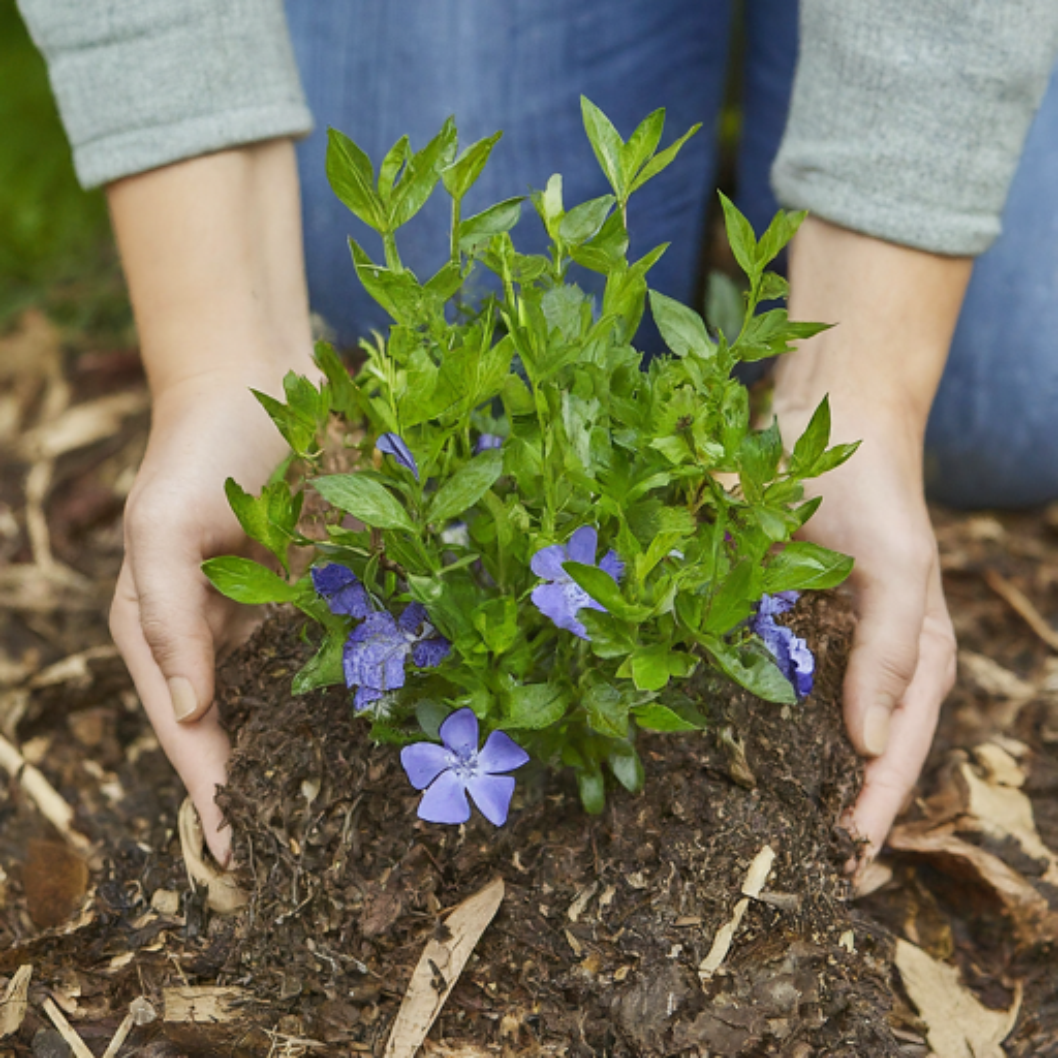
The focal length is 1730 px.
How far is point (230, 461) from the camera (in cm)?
64.6
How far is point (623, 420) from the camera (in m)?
0.550
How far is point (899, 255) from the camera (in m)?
0.705
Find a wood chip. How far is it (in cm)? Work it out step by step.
Pixel: (738, 912)
Edge pixels: (703, 984), (771, 848)
Size in the image = sqrt((771 - 703)^2 + (984 - 848)^2) = 152 px
Real size ≈ 5.1 cm
Distance from the camera = focal length * real size / size in the image = 1730 * 5.1 / 152 = 58.0 cm
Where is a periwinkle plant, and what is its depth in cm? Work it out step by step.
Pixel: (540, 484)
Edge pixels: (503, 819), (583, 106)
Size in the image = sqrt((583 - 503)^2 + (819 - 106)^2) = 717 px
Real size ≈ 22.5 cm
Distance from the camera = focal length * real size / size in the image = 1730 * 22.5 / 717 = 54.3 cm
